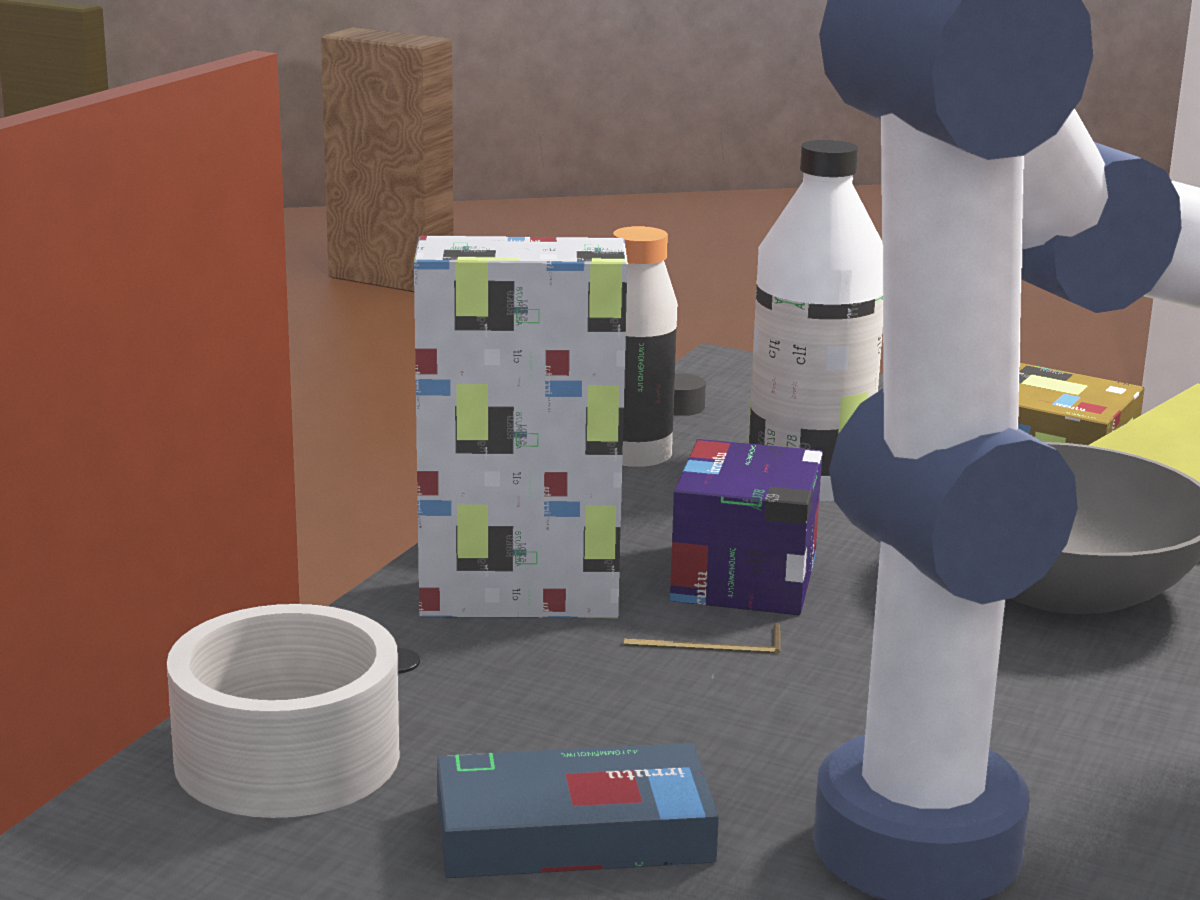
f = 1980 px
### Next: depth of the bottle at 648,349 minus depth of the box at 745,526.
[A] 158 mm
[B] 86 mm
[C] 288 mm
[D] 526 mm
A

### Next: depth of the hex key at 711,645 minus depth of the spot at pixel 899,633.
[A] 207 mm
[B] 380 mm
A

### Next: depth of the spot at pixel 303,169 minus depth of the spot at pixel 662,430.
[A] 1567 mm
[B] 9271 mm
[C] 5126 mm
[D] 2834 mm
D

